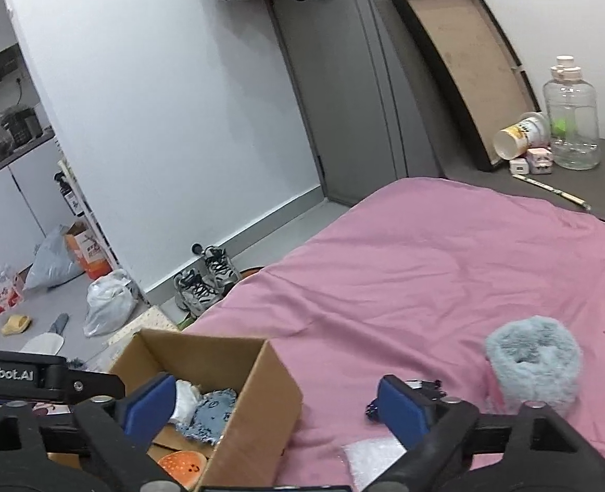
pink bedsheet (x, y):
(447,266)
